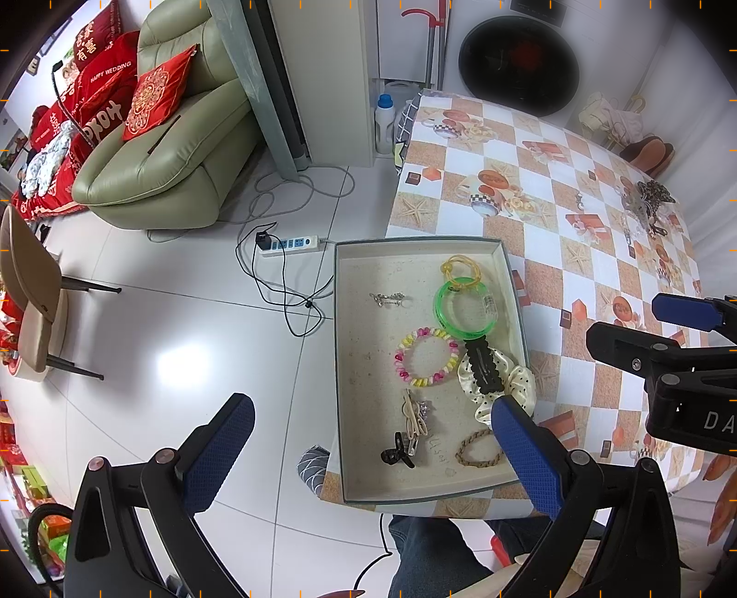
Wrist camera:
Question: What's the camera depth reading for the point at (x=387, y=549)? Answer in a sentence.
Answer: I'd estimate 71.4 centimetres.

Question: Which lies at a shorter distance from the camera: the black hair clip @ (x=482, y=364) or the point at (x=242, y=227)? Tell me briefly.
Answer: The black hair clip @ (x=482, y=364), it seems.

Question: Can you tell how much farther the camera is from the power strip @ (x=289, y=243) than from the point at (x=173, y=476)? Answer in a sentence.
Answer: Depth difference is 91.9 centimetres.

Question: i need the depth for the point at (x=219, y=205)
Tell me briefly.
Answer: Estimated at 84.4 centimetres.

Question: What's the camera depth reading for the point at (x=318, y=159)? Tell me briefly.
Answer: Estimated at 107.8 centimetres.

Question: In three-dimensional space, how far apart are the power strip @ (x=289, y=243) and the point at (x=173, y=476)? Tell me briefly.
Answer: 99.6 centimetres or so.

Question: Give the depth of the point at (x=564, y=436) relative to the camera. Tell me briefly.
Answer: About 28.4 centimetres from the camera.

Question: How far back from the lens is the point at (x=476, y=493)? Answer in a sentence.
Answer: It's about 26.8 centimetres away.

